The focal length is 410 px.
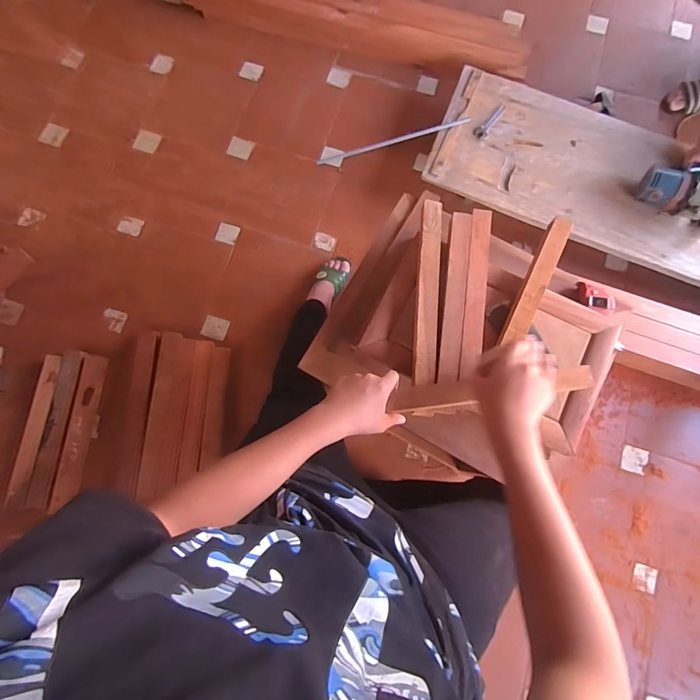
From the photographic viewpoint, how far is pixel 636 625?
108.9cm

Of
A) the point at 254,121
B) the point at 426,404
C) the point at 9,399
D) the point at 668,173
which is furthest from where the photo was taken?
the point at 254,121

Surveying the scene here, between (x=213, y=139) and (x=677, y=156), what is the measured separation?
4.792 ft

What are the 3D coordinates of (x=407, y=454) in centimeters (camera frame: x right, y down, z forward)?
(16.3, 29.7, 116.6)

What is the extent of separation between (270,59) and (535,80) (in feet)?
3.07

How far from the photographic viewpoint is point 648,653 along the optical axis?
3.559 ft

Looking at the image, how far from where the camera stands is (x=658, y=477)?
1.16m

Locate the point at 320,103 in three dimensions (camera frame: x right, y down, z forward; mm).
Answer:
(-104, -855, 1440)

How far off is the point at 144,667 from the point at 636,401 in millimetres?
1381

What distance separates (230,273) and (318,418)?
2.915ft

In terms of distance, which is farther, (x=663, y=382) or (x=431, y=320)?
(x=663, y=382)

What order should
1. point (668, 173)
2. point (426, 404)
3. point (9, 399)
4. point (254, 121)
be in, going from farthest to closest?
point (254, 121) > point (9, 399) > point (668, 173) > point (426, 404)

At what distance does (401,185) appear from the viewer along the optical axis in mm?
1347

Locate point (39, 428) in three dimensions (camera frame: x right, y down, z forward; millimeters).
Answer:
(-864, 220, 1147)

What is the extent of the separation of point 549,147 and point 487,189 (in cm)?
25.1

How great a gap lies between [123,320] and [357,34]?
124.2 cm

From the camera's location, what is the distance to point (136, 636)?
228 millimetres

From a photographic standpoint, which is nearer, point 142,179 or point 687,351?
point 687,351

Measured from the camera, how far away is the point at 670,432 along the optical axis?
119.4 cm

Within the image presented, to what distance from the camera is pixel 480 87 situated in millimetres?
1285

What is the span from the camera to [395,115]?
1.41 m

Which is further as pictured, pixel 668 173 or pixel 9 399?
pixel 9 399

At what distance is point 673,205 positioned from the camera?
115.0cm
